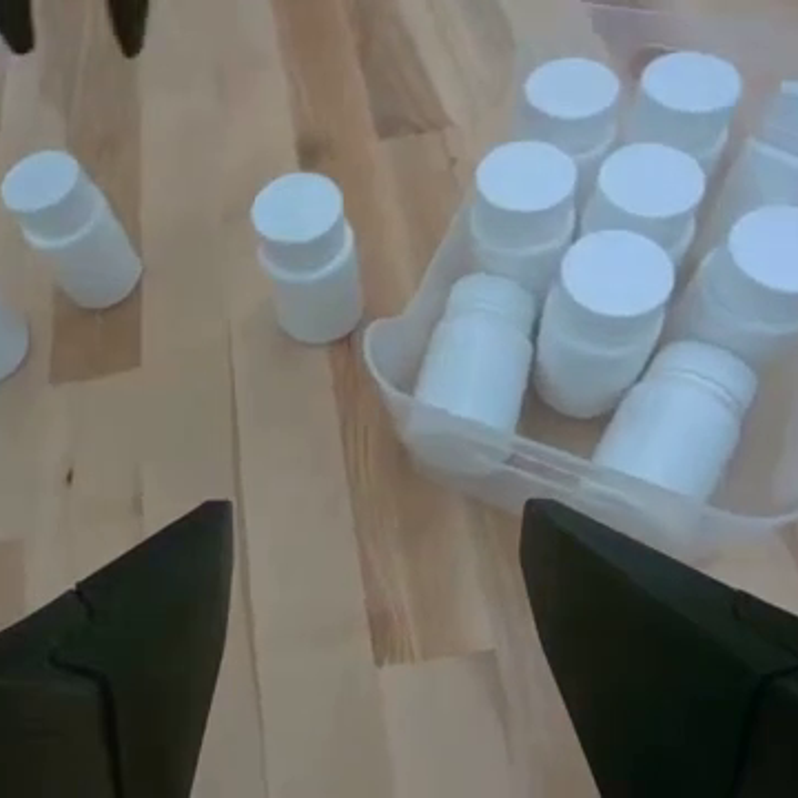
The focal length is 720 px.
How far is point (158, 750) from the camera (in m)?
0.072
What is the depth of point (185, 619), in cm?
7.9
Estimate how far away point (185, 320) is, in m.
0.347
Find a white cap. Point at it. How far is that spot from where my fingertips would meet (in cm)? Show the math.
Where the fingertips would meet: pixel (381, 526), depth ≈ 10.9 cm
White cap: pixel (526, 174), depth ≈ 26.1 cm
Ahead = object depth - fingertip depth = 26.1 - 10.9 = 15.2 cm
Right of the fingertips ≈ 6.8 cm
Down from the fingertips ≈ -10.2 cm
Total distance = √(ahead² + right² + down²) = √(15.2² + 6.8² + (-10.2)²) = 19.5 cm
